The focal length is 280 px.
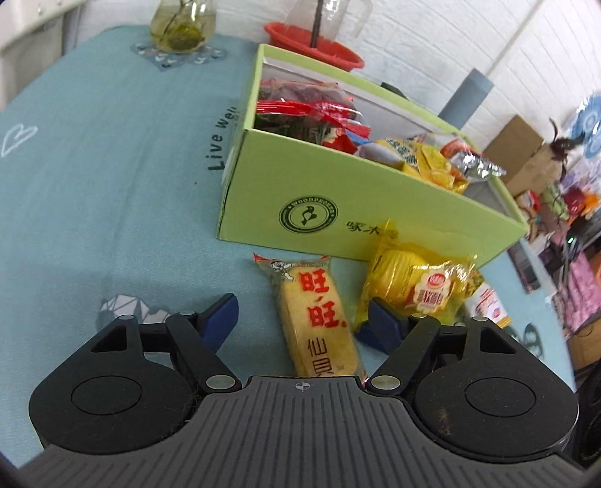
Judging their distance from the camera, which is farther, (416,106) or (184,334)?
(416,106)

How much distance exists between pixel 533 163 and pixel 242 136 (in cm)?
91.0

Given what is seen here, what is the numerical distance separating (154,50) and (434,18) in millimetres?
573

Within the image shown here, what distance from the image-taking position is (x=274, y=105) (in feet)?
0.54

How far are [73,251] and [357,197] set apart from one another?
187mm

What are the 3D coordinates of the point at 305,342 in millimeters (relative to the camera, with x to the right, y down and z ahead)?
(0, 58, 144)

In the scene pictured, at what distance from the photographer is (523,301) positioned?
319mm

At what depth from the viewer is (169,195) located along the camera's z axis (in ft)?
0.62

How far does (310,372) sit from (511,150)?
916 millimetres

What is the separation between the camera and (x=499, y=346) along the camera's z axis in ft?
0.23

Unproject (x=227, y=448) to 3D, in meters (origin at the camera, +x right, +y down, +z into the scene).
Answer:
(-0.015, 0.040, 0.040)

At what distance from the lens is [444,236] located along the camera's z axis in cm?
20.8

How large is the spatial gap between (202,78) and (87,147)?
0.625 ft

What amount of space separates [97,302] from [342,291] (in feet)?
0.55

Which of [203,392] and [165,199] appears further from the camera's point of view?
[165,199]

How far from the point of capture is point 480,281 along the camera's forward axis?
0.24m

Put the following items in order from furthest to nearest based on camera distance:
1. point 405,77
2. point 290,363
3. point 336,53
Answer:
1. point 405,77
2. point 336,53
3. point 290,363

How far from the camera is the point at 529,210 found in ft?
2.26

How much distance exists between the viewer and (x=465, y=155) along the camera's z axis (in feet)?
0.77

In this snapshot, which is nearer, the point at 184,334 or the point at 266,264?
the point at 184,334

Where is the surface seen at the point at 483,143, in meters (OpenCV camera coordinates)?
(0.592, -0.307, 0.761)

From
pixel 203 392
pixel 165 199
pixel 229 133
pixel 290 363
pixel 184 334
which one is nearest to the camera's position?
pixel 203 392

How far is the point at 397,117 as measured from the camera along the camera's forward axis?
291 mm
